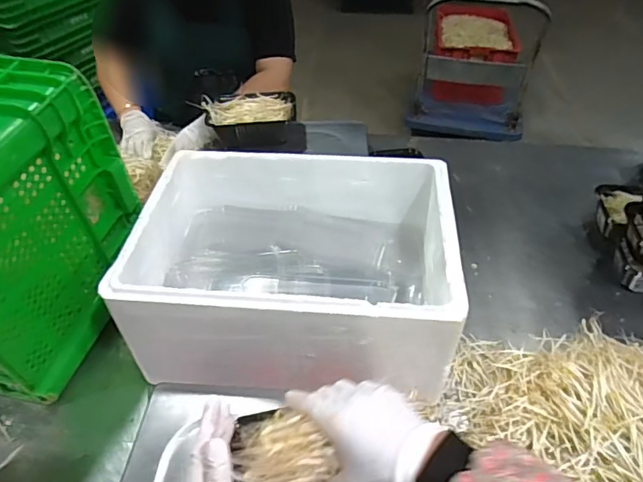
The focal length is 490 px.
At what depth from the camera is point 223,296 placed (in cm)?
61.3

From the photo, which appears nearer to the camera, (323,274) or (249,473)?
(249,473)

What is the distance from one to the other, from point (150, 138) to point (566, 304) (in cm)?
94.5

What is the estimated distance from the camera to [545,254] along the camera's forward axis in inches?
36.95

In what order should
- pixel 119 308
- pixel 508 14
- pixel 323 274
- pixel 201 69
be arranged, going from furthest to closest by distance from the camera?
pixel 508 14 → pixel 201 69 → pixel 323 274 → pixel 119 308

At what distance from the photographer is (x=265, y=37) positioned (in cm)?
116.1

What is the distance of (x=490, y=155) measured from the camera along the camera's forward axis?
115.2 centimetres

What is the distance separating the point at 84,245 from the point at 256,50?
0.662m

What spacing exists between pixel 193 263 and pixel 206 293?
19.1 centimetres

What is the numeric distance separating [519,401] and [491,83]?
6.457ft

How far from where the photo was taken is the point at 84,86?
2.138 ft

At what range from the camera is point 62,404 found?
0.725m

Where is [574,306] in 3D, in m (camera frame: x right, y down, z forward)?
(0.444, 0.115, 0.858)

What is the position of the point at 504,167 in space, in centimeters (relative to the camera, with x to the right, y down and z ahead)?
(41.9, -16.8, 112.2)

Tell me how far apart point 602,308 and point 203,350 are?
0.670 metres

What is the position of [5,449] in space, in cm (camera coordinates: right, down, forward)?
(-44.2, 29.2, 68.6)

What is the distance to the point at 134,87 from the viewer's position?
3.979 feet

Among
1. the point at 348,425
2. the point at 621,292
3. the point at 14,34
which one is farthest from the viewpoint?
the point at 14,34

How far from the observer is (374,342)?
1.993 feet

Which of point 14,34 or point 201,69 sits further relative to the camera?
point 14,34

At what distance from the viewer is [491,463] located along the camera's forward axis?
1.175ft

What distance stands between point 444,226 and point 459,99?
2005 mm

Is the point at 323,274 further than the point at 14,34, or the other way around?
the point at 14,34
